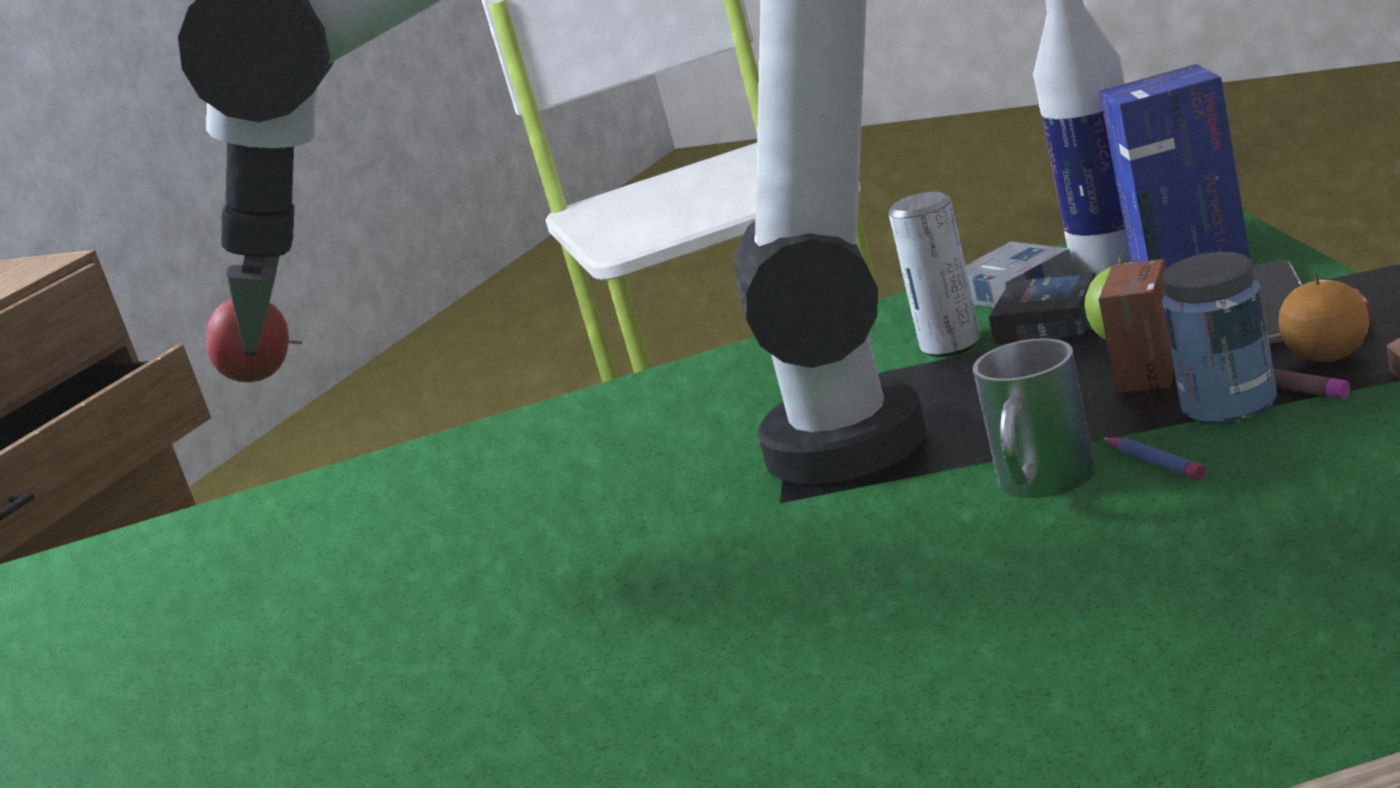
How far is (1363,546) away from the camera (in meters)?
1.134

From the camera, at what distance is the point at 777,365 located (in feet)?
4.685

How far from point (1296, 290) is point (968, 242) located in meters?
2.516

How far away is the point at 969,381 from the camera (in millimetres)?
1530

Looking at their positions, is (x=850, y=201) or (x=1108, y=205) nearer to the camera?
(x=850, y=201)

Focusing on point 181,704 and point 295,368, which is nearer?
point 181,704

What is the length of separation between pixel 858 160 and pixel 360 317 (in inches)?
116.00

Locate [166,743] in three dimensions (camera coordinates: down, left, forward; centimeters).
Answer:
(24.5, 37.5, 130.6)

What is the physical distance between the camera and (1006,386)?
127.8cm

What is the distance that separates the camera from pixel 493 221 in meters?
4.608

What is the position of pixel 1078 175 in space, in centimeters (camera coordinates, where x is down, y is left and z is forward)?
(-19.3, -33.4, 164.1)

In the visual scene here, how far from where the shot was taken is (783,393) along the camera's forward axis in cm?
144.1

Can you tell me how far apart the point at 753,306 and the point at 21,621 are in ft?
2.310

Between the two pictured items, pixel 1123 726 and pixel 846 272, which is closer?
pixel 1123 726

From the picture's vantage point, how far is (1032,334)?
1572mm

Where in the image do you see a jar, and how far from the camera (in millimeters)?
(1218,338), 1303 millimeters

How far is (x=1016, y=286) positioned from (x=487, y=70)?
10.386 feet

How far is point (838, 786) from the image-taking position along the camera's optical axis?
1.044 meters
